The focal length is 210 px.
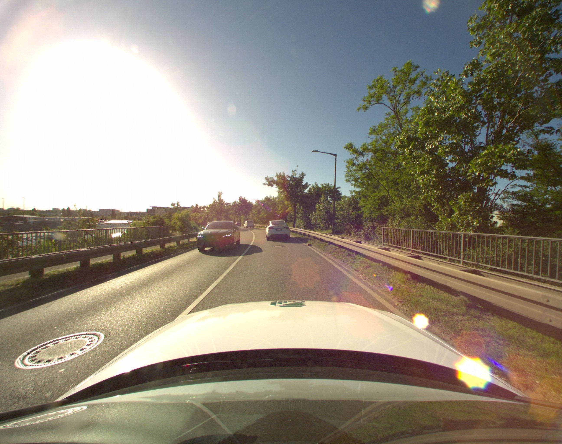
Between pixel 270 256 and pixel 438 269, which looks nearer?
pixel 438 269

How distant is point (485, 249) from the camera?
5771mm

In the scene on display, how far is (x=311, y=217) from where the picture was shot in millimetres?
37667

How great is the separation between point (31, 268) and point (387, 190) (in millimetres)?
16627

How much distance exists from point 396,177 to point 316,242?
6828 millimetres

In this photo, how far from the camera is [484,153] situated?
5.62 m

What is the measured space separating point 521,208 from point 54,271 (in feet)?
62.4

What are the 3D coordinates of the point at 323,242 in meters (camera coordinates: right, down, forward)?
(2.39, 1.32, 12.88)

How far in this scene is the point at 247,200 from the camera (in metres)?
74.3

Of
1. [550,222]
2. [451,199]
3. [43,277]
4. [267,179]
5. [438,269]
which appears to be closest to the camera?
[438,269]

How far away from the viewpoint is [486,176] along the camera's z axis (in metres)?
5.99

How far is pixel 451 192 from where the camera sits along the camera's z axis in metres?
7.76

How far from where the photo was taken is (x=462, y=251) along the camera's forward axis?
647cm

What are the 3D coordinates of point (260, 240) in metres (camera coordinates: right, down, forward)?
(-1.94, 1.58, 16.95)

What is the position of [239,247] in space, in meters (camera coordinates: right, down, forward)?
(-2.68, 1.59, 12.41)

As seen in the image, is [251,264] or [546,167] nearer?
[251,264]

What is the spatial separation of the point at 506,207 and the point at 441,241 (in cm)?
820

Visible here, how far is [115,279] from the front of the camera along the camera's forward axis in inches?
232

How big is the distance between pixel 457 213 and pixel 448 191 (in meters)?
0.89

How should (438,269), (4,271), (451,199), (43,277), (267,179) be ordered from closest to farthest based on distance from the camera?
1. (438,269)
2. (4,271)
3. (43,277)
4. (451,199)
5. (267,179)

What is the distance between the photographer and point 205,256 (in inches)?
369

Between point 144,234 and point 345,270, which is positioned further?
point 144,234

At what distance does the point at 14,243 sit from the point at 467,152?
1690cm
